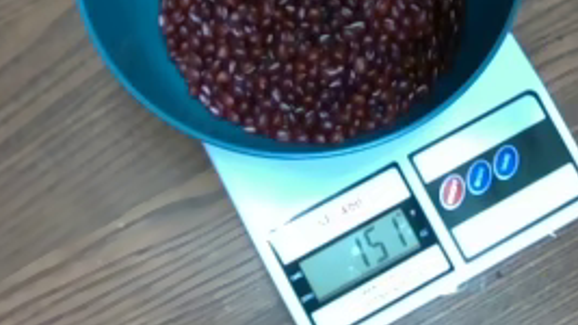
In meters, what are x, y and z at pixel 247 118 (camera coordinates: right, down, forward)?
(-0.017, -0.019, 0.301)

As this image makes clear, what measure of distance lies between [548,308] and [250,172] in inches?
6.03

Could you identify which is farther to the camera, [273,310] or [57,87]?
[57,87]

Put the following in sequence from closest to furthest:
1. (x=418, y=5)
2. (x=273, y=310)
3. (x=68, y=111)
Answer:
(x=418, y=5)
(x=273, y=310)
(x=68, y=111)

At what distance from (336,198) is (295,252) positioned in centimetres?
3.1

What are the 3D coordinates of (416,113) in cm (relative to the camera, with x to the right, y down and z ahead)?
(5.1, -1.9, 27.4)

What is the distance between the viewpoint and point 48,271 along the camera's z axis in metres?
0.34

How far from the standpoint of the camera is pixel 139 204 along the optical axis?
0.35 metres

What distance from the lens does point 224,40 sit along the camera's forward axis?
0.30m

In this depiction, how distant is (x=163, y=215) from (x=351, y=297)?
0.10 m

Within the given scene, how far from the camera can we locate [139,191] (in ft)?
1.14

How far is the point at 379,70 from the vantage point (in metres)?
0.30

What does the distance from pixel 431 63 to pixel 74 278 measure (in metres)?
0.19

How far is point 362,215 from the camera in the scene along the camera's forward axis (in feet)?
1.05

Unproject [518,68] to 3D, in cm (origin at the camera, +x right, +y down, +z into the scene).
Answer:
(10.9, -4.5, 32.5)

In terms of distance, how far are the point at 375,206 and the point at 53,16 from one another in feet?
0.63

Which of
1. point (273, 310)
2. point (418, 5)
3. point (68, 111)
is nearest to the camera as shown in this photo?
point (418, 5)

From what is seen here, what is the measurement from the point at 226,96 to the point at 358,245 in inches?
3.51

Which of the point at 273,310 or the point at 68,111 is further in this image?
the point at 68,111

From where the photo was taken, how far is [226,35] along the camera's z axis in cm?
30.4

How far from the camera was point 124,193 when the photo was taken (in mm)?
348

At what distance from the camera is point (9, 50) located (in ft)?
1.21
